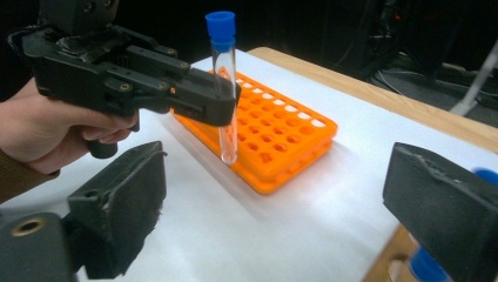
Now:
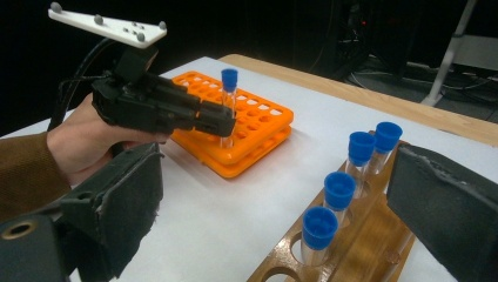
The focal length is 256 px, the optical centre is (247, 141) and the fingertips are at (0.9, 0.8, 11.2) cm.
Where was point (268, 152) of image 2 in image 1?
[306, 166]
